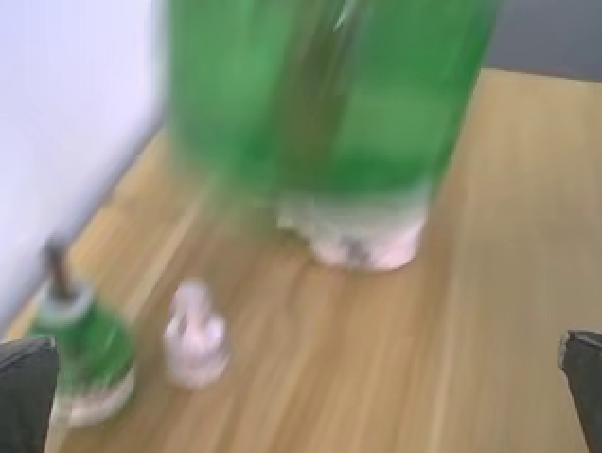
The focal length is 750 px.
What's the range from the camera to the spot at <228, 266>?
357 millimeters
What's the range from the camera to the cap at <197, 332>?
297 millimeters
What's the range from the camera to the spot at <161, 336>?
317 millimeters
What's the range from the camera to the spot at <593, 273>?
365 millimeters
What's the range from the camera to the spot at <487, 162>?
442 millimeters
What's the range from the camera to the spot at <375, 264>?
359 millimeters
